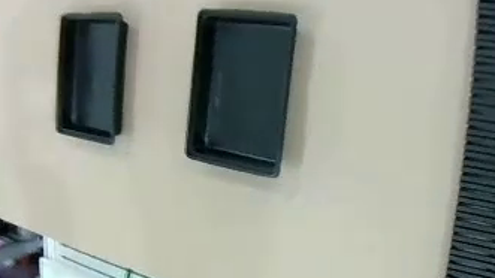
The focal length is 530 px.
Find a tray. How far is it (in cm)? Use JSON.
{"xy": [244, 48], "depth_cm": 64.2}
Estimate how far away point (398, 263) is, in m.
0.597
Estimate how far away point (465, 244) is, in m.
0.534
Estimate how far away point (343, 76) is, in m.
0.588
